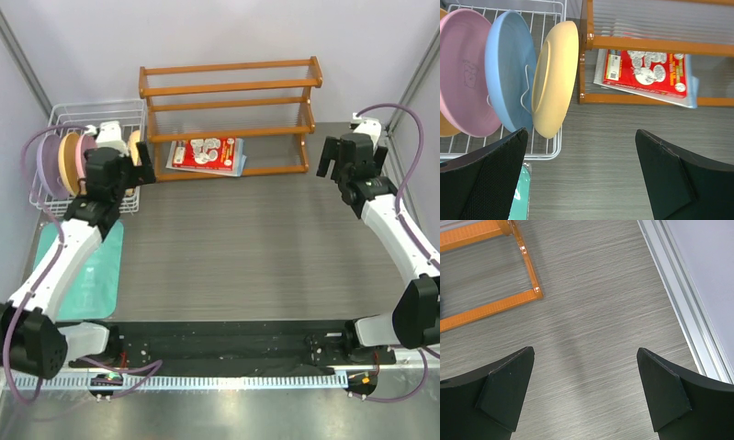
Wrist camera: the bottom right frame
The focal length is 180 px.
Question: Please find the distance between the metal rail @ (683,307) and the gripper's fingertips. (Unit: centimetres) Roughly is fine. Say it as you would aloud.
Answer: Thirty-two centimetres

